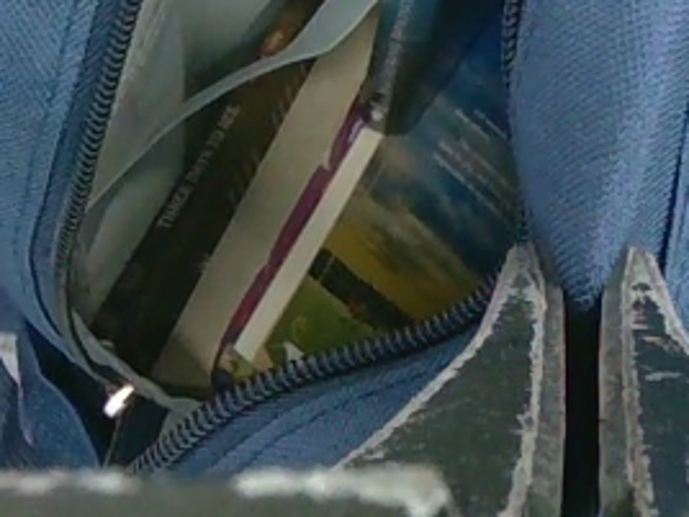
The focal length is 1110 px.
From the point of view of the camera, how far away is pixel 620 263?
0.13 m

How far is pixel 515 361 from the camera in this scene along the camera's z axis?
0.335ft

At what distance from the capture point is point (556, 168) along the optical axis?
134 mm

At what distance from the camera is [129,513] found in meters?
0.04

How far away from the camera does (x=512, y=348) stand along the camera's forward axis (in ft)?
0.34

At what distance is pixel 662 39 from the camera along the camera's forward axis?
129mm

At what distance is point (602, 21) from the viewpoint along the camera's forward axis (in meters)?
0.13

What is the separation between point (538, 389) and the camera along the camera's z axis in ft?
0.32
